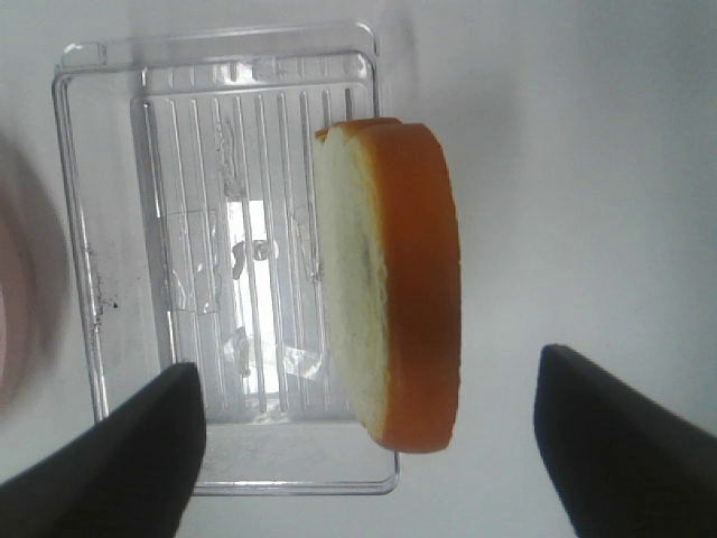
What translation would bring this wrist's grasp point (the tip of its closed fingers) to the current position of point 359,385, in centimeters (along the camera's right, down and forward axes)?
(0.0, 1.2, 5.9)

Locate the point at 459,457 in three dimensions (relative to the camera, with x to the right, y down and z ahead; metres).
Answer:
(0.051, 0.107, 0.288)

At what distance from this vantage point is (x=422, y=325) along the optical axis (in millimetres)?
142

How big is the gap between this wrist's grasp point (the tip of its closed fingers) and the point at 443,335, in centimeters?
3.2

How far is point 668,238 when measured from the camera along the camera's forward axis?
0.852ft

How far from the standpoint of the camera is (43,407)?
30.9cm

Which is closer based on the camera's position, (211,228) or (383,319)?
(383,319)

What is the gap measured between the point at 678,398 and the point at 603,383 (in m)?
0.21

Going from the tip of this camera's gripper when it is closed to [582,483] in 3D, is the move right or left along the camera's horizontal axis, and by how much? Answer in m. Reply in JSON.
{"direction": "right", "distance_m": 0.039}

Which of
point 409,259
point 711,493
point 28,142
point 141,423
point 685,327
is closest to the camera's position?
point 711,493

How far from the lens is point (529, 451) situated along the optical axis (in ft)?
0.93

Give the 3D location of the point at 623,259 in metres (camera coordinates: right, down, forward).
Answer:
(0.123, 0.005, 0.263)

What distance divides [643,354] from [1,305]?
30.2 centimetres

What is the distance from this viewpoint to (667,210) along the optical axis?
258 millimetres

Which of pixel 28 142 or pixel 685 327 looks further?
pixel 28 142

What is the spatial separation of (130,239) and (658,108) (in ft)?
0.85

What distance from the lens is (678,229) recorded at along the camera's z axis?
259 millimetres

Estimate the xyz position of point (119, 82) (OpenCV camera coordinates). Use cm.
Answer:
(-11.6, -8.0, 27.4)

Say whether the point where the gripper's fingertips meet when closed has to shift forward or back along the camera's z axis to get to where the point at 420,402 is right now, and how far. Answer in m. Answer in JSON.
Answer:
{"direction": "forward", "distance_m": 0.028}

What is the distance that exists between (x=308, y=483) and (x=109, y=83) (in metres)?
0.23

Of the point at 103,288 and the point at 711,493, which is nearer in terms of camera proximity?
the point at 711,493

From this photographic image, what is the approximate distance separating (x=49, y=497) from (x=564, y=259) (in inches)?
9.42

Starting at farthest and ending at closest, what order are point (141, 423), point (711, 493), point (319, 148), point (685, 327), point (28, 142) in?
1. point (28, 142)
2. point (685, 327)
3. point (319, 148)
4. point (141, 423)
5. point (711, 493)

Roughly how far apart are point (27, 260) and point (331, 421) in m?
0.17

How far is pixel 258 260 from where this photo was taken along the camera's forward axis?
0.28 m

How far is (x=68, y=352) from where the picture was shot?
30.2 centimetres

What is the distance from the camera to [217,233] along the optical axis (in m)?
0.28
